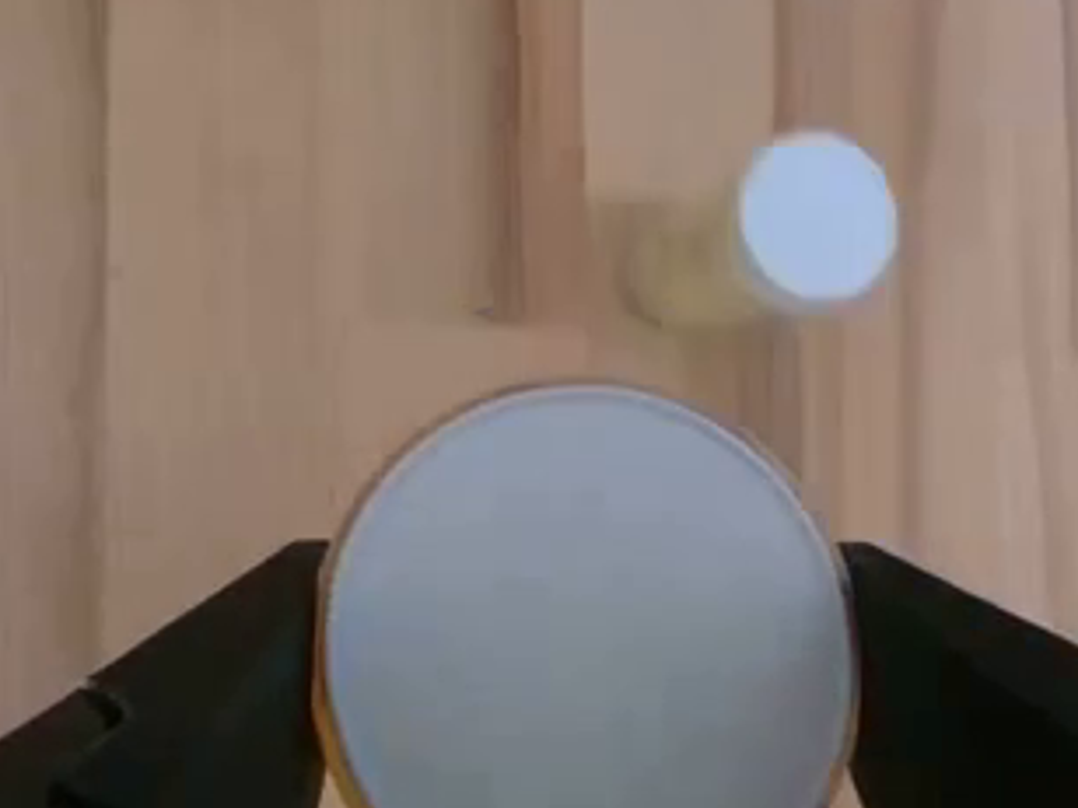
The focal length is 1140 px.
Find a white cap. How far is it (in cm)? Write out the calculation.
Pixel: (817, 215)
Edges: (819, 134), (819, 309)
Apparent span = 309 - 134 = 175 px
Physical span ~ 2.7 cm
Distance from the camera = focal length * physical span / apparent span = 1140 * 2.7 / 175 = 17.6 cm
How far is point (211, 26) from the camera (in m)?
0.217
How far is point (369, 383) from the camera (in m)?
0.219
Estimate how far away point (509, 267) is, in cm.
22.6
